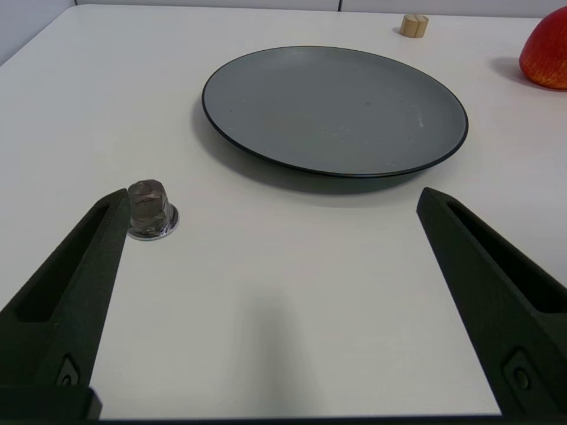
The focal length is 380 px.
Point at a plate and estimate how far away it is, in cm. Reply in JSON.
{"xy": [336, 109], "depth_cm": 34.8}
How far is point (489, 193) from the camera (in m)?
0.278
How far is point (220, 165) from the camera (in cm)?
29.6
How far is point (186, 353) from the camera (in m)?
0.186
